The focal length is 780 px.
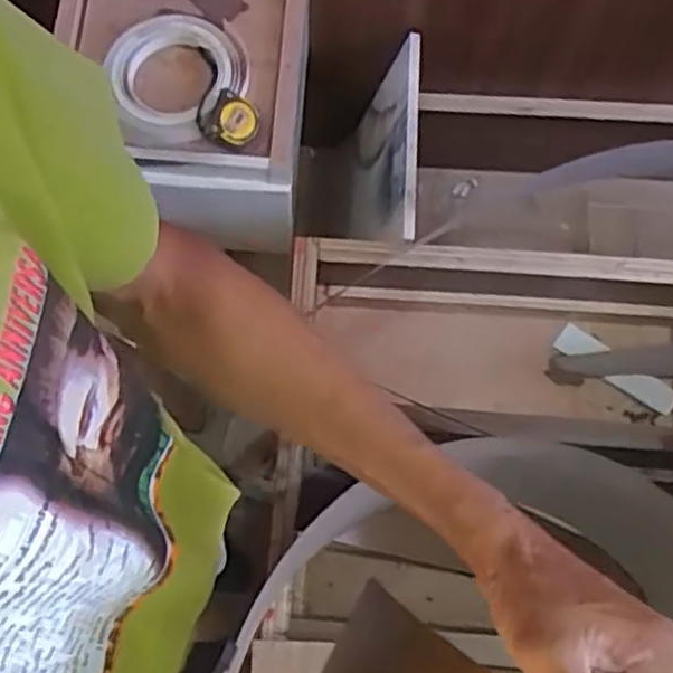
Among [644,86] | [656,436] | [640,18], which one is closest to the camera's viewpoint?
[656,436]

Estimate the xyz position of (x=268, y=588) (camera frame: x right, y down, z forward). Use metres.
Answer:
(-0.086, 0.319, 0.974)

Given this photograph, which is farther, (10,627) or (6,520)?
(10,627)

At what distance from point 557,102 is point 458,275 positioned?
0.57 m

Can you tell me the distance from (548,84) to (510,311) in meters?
0.51

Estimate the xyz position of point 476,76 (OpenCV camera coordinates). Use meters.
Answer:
(0.270, -0.502, 1.555)

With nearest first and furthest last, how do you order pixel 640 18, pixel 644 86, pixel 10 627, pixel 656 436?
1. pixel 10 627
2. pixel 656 436
3. pixel 640 18
4. pixel 644 86

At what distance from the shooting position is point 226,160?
1074 millimetres

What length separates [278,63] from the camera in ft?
3.67

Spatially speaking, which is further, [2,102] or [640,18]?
[640,18]

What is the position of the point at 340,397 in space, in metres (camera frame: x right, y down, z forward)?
(0.002, 0.032, 0.404)

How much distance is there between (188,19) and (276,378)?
87.2cm

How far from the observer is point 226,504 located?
1.648ft

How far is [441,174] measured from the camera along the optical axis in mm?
1775

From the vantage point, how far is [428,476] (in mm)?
388

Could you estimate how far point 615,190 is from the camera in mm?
1713

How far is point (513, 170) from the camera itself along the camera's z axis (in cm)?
175.4

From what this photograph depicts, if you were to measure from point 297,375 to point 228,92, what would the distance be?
742mm

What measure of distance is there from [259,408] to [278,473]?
0.66m

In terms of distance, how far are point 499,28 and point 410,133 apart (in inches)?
10.64

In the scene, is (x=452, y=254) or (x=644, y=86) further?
(x=644, y=86)

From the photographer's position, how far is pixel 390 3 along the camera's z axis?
1.49 meters

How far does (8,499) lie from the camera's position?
25.0 centimetres
